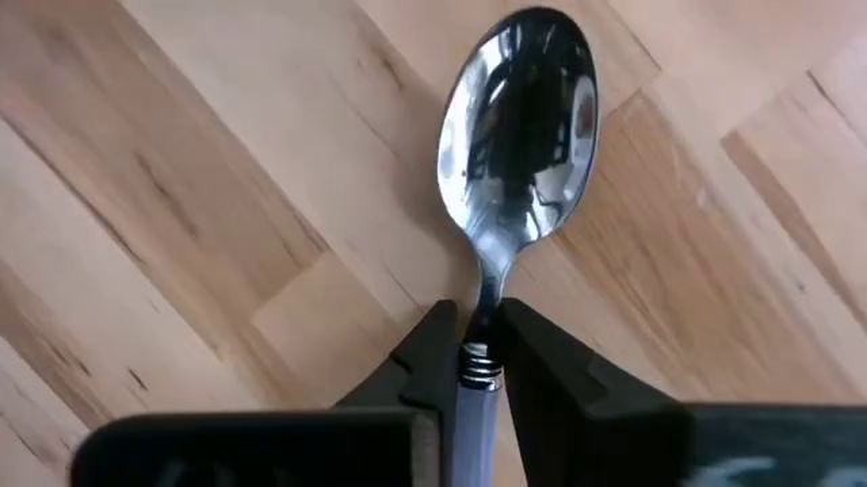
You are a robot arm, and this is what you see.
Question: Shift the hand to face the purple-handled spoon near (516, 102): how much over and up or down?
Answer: 0.5 centimetres right and 5.1 centimetres up.

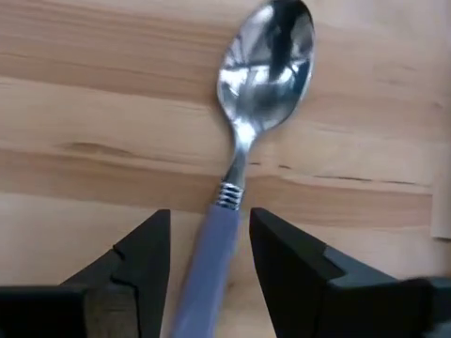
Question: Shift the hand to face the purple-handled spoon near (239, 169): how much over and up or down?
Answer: 1.2 centimetres right and 1.2 centimetres up.

